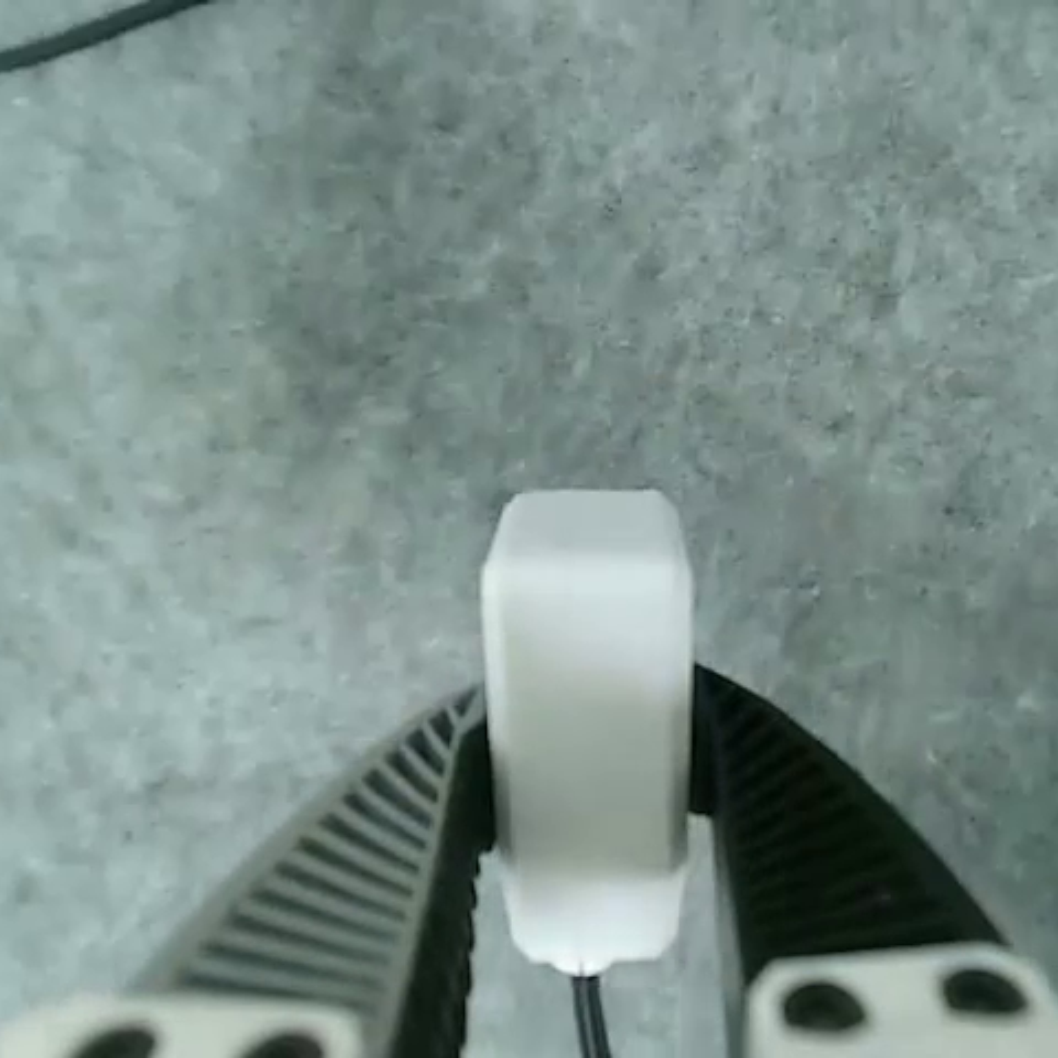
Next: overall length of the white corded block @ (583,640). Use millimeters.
61
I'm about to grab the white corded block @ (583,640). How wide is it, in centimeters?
2.3
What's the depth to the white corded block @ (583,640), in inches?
4.3
